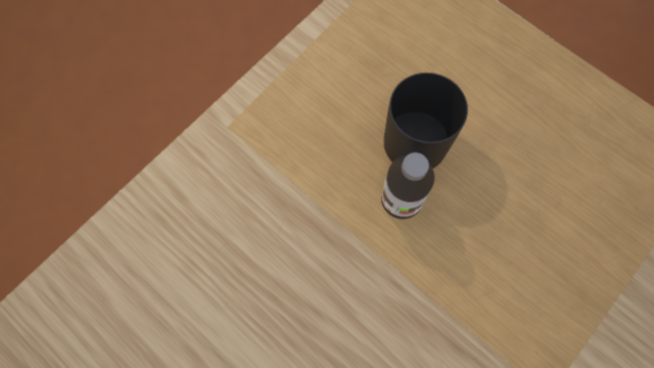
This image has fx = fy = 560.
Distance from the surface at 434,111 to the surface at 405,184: 6.8 inches
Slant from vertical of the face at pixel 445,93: 1°
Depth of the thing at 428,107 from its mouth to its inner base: 4.1 inches
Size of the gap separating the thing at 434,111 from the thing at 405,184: 0.4 inches
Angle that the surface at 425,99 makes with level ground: 88°
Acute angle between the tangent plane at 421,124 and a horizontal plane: 0°
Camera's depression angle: 71°
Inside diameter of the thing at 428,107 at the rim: 3.7 inches
